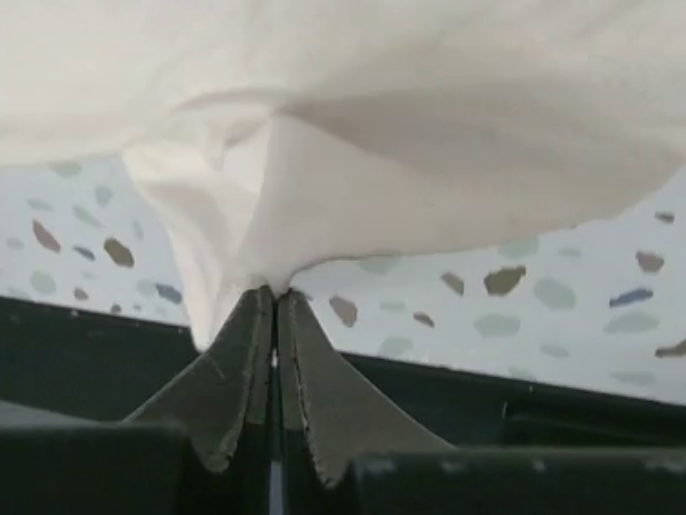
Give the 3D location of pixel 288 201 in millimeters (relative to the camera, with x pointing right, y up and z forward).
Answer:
(-21, 22, 276)

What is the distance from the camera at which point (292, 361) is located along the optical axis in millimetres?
101

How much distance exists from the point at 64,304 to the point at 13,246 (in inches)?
1.77

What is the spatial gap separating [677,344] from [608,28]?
0.142 m

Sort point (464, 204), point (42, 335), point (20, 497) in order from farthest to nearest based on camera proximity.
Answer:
point (42, 335) > point (464, 204) > point (20, 497)

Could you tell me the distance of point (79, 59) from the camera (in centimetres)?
25.8

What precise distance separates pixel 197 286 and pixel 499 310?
13.3cm

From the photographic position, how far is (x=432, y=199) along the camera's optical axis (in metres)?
0.265

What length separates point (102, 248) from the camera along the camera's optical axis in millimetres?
340

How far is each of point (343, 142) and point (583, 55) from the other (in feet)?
0.280

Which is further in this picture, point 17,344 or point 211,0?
point 17,344

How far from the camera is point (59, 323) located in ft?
1.299

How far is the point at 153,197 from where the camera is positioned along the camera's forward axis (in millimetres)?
293

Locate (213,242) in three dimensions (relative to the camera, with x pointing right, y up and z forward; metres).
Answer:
(-0.055, 0.006, 0.299)

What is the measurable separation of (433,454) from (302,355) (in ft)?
0.226

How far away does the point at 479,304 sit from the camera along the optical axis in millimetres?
303

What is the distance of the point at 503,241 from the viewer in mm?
270

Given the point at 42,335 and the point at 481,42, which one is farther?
the point at 42,335

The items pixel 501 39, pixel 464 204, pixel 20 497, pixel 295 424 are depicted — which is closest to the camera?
pixel 20 497

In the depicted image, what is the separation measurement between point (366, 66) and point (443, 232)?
73mm

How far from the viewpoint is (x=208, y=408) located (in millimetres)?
83

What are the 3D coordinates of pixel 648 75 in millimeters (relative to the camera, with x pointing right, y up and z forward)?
(88, 52, 210)

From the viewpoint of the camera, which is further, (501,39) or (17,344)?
(17,344)
